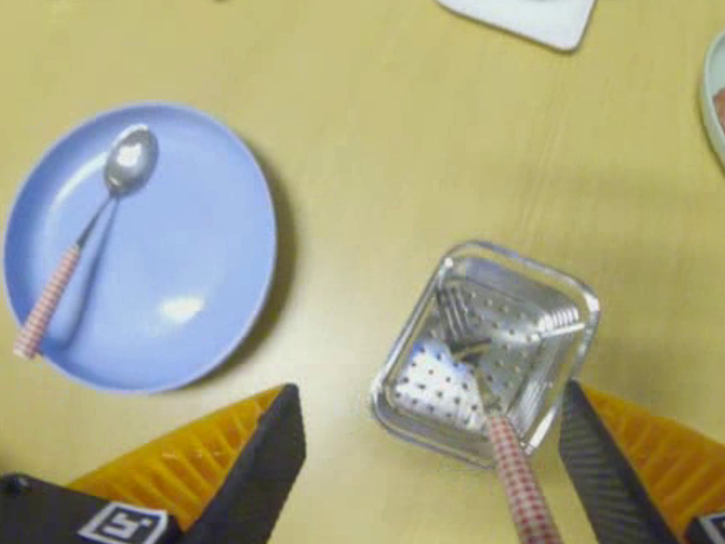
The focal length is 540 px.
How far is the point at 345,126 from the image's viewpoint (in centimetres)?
36.3

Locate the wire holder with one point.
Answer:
(486, 348)

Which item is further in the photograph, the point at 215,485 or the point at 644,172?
the point at 644,172

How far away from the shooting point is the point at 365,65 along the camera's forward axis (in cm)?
37.0

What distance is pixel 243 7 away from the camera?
39.4 centimetres

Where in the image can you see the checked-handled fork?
[516,447]

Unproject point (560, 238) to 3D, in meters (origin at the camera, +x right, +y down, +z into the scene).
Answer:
(0.126, -0.022, 0.330)

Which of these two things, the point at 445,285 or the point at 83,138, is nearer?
the point at 445,285

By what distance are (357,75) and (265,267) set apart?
176mm

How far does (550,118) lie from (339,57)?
0.165m

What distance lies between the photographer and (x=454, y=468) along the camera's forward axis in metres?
0.311

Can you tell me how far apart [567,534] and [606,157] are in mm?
292

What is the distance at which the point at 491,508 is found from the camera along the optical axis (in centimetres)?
30.2

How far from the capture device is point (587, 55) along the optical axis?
13.77 inches

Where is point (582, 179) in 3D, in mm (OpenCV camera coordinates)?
(146, -69, 335)

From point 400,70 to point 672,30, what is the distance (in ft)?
0.761

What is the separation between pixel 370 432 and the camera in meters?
0.323

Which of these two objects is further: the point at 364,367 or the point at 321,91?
the point at 321,91

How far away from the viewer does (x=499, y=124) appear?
349 mm
